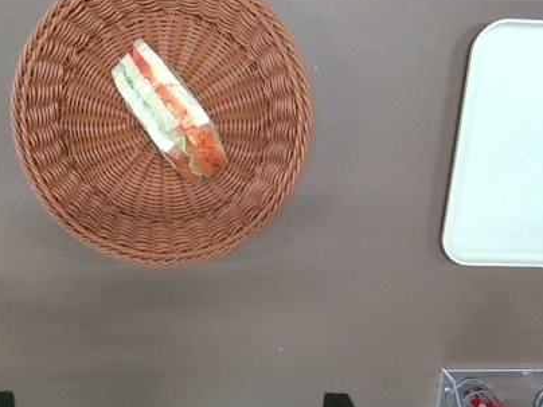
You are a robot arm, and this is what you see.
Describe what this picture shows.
Seen from above, a wrapped sandwich sits in a round woven basket on a grey surface, with a white tray at the right and part of a clear container in the lower right corner.
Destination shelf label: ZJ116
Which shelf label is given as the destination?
ZJ116
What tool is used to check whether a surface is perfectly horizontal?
A spirit level
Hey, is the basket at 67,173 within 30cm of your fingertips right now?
no
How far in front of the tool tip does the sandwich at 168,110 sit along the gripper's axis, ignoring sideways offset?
~30.7cm
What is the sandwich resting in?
The sandwich is in the round wicker basket.
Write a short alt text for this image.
Overhead view of a wrapped sandwich in a brown wicker basket near a white tray.
